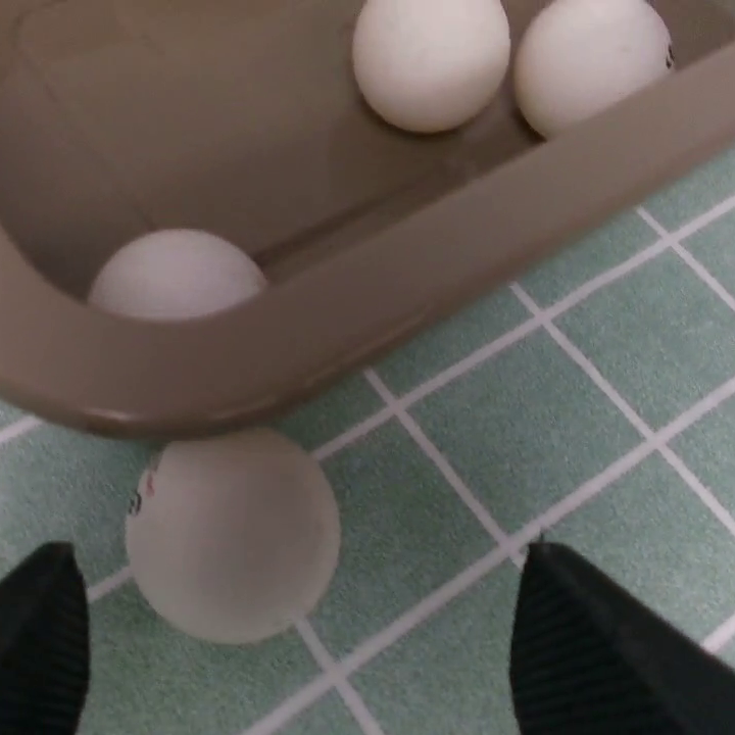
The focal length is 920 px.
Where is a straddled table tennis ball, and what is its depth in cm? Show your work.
Pixel: (232, 524)
Opposite edges: (129, 556), (338, 521)
Apparent span = √((338 - 129)² + (556 - 521)²) = 212 px
Physical span ≈ 3.9 cm
Distance = focal length × physical span / apparent span = 920 × 3.9 / 212 = 16.9 cm
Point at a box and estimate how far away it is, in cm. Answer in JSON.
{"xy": [37, 129], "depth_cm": 23.8}
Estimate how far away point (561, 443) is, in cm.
21.8
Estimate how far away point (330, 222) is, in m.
0.237
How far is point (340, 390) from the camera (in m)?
0.217
